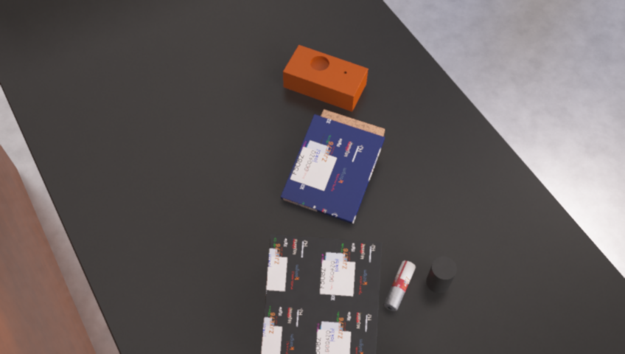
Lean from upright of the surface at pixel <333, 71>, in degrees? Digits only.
90
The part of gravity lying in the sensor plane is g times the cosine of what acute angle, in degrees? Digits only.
59
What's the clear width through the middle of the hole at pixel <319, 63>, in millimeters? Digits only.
29
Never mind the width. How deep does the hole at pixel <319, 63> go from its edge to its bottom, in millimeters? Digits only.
7
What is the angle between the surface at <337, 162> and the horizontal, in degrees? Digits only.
13
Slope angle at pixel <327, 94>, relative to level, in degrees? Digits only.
90
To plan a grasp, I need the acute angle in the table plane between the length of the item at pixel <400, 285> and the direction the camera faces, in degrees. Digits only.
24
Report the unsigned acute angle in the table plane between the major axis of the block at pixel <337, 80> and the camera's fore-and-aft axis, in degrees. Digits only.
67
